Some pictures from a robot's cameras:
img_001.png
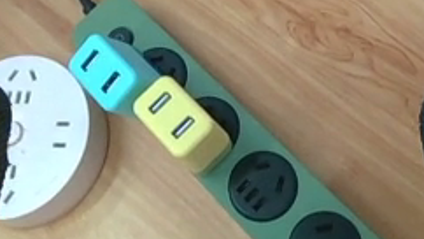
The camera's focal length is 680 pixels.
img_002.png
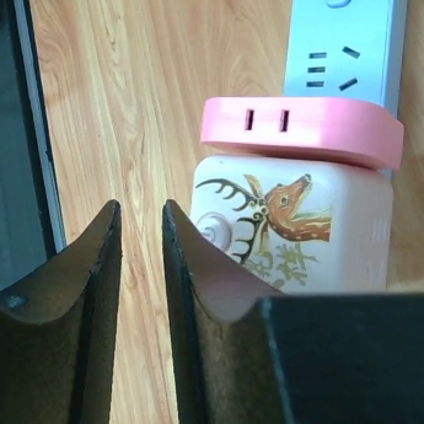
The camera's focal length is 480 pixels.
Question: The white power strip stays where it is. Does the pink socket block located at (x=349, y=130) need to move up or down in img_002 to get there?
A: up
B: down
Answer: A

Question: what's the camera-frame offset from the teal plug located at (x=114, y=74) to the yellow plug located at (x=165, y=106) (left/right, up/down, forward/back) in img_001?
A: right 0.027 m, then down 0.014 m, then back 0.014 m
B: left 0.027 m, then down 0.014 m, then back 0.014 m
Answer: A

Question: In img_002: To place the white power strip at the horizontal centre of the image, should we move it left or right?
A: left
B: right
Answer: A

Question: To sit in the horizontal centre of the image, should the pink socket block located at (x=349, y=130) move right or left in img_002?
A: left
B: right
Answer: A

